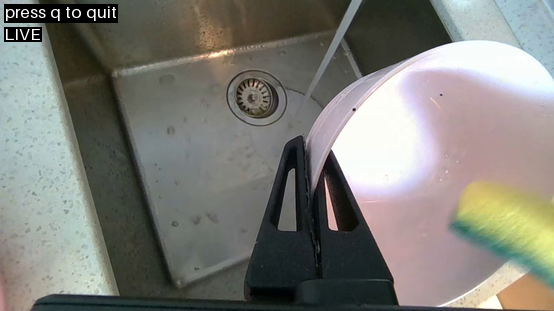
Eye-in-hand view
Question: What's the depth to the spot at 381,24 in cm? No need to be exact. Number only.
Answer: 51

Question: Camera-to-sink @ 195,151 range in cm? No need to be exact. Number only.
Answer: 48

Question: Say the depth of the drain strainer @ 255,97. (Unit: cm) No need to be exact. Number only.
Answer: 54

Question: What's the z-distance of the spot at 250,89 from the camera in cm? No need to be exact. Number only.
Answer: 54

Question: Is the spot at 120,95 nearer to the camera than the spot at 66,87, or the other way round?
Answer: spot at 66,87

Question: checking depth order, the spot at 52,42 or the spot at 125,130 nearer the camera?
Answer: spot at 52,42

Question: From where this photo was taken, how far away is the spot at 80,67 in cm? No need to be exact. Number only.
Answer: 33

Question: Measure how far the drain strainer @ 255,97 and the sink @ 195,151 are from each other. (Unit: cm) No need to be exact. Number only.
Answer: 16

